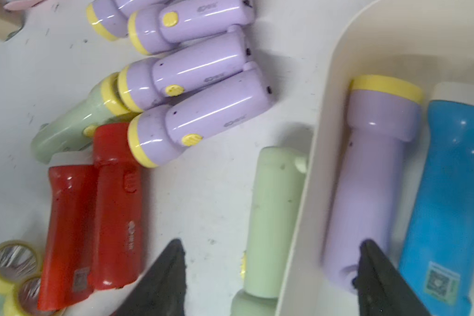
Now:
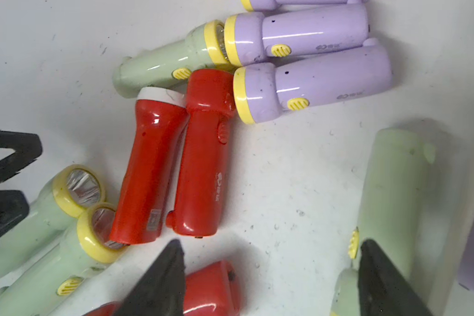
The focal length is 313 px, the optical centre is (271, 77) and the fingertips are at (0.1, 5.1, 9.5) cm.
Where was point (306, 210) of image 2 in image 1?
[216, 237]
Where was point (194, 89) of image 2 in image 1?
[99, 145]
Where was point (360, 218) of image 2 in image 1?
[248, 239]
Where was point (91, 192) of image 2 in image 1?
[27, 263]
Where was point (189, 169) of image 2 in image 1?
[102, 225]
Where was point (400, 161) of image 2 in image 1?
[273, 178]
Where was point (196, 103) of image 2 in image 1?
[102, 159]
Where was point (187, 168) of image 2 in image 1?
[100, 223]
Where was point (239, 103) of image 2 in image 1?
[136, 151]
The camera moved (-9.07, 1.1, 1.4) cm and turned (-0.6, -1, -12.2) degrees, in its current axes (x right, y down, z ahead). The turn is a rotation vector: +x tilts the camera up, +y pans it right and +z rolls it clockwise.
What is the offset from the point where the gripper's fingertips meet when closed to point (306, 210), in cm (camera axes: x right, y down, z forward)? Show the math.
Match in image 1: (216, 237)
Lens distortion: small
Without the rotation = (216, 237) rotated by (0.6, 1, 12.2) degrees = (190, 218)
Shift in x = 190 − 306 = -116 px
Pixels from centre = 190 − 271 = -81 px
Depth = (focal length × move right − pixels from centre × move ahead) ÷ shift = (313 × (-9.07) − (-81) × 1.4) ÷ (-116) = (-2838.91 − (-113.4)) ÷ (-116) = -2725.51 ÷ (-116) = 23.5 cm
Right of the camera ≈ 2.7 cm
Down from the camera ≈ 9.3 cm
Offset = (right, down, depth) − fingertips = (2.7, 9.3, 23.5) − (0.1, 5.1, 9.5) = (2.6, 4.2, 14.0) cm
Between the fingers? no
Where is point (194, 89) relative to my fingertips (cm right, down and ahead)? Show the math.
Match in image 1: (99, 145)
Lens distortion: small
Without the rotation = (99, 145) rotated by (0.6, 1, 12.2) degrees = (96, 104)
Shift in x = 96 − 194 = -98 px
Pixels from centre = 96 − 271 = -175 px
Depth = (focal length × move right − pixels from centre × move ahead) ÷ shift = (313 × (-9.07) − (-175) × 1.4) ÷ (-98) = (-2838.91 − (-245)) ÷ (-98) = -2593.91 ÷ (-98) = 26.5 cm
Right of the camera = (x − centre x) × depth ÷ focal length = (194 − 271) × 26.5 ÷ 313 = -6.5 cm
Down from the camera = (y − centre y) × depth ÷ focal length = (89 − 77) × 26.5 ÷ 313 = 1.0 cm
Offset = (right, down, depth) − fingertips = (-6.5, 1.0, 26.5) − (0.1, 5.1, 9.5) = (-6.6, -4.1, 17.0) cm
Between the fingers? no
